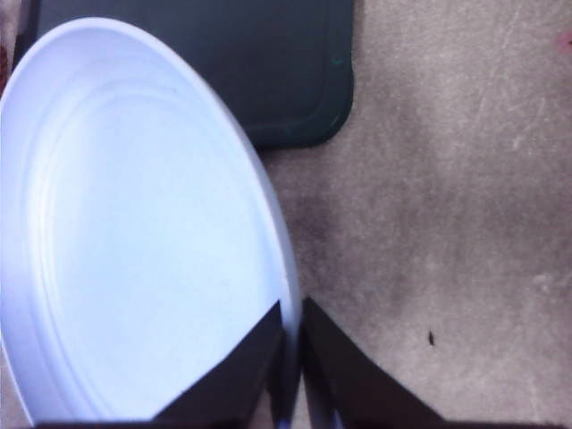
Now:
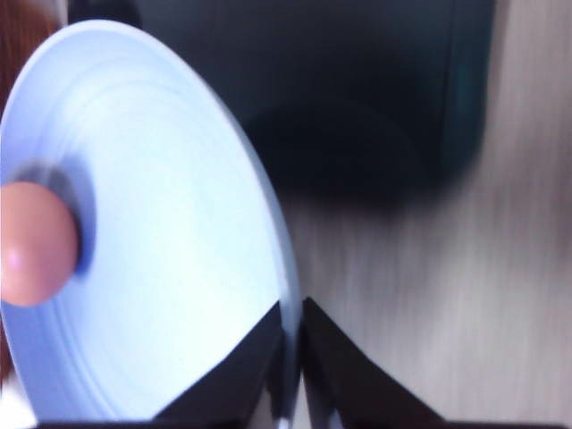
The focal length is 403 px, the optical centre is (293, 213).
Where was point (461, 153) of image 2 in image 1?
[338, 99]
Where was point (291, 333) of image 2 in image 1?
on the gripper
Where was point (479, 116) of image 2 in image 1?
[349, 73]
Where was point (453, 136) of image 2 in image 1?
[332, 88]
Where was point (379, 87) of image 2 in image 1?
[280, 62]
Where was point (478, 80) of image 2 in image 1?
[346, 50]
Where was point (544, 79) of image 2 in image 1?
[389, 48]
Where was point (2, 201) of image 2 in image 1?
out of view
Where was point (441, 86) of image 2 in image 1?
[323, 57]
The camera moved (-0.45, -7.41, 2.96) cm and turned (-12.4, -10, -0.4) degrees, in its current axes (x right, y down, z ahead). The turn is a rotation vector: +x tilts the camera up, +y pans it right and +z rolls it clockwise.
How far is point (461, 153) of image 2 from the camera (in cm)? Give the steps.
In image 1: (338, 99)
Lens distortion: small
Corrected for the turn = (338, 99) rotated by (12.4, 10, 0.4) degrees = (421, -9)
Parallax in y = -9 - 153 = -162 px
Pixels from centre = -9 - 213 = -222 px
Depth = (focal length * move down - pixels from centre * move ahead) / parallax = (403 * (-7.41) - (-222) * 2.96) / (-162) = (-2986.23 - (-657.12)) / (-162) = -2329.11 / (-162) = 14.4 cm
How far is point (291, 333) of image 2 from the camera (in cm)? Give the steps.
In image 1: it moves with the camera, so can't triangulate
Depth: about 10.0 cm
